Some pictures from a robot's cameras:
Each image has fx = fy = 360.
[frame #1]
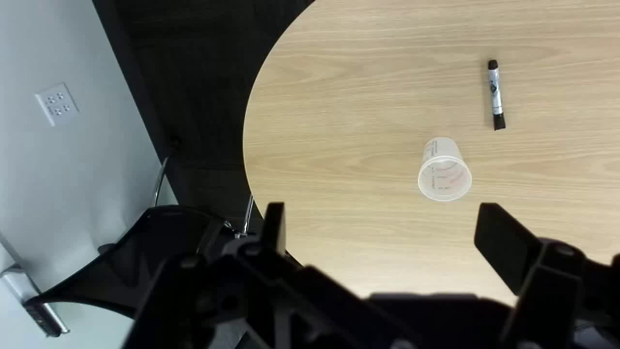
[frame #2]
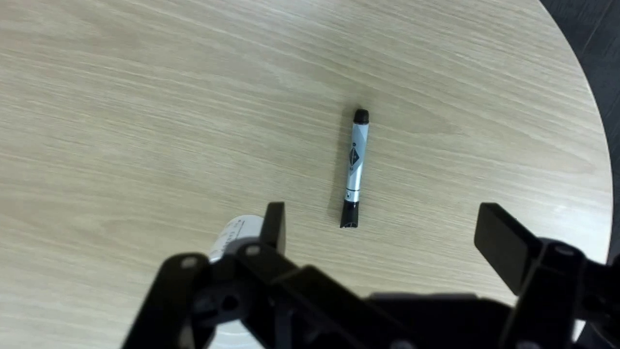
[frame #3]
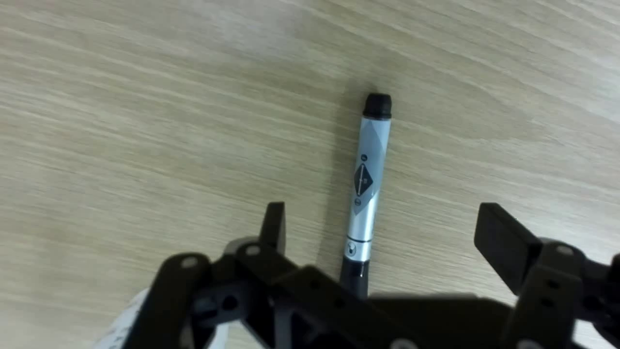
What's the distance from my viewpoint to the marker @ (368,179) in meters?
About 0.20 metres
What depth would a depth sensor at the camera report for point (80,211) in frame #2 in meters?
About 0.40 metres
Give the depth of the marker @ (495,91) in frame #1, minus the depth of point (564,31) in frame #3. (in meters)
0.45 metres
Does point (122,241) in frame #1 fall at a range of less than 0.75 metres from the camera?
No
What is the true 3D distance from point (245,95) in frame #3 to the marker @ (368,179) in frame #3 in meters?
About 0.08 metres
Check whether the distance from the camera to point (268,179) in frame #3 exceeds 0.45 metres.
No
